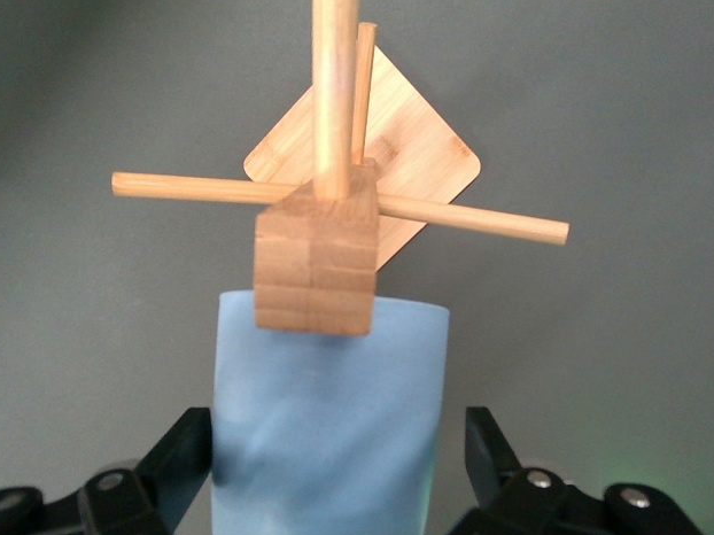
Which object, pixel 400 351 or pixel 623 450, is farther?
pixel 623 450

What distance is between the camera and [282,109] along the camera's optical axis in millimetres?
407

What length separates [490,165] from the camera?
415 mm

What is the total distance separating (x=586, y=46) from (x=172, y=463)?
0.440 meters

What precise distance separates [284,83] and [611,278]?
0.368 metres

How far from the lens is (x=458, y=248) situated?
43.8 cm

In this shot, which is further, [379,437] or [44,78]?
[44,78]

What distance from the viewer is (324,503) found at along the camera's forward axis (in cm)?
12.5

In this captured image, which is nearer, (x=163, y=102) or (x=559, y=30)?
(x=559, y=30)

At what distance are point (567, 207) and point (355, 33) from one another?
1.263 feet

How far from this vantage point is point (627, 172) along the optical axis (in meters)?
0.412

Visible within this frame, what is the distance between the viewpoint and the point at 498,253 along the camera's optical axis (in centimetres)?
43.7

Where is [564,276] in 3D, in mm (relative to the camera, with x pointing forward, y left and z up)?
(441, -207, -9)

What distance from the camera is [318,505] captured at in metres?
0.125

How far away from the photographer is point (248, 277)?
0.453 meters

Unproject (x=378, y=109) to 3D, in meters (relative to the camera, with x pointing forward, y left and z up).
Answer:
(0.394, -0.019, 0.141)

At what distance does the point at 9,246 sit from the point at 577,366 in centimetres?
60.3
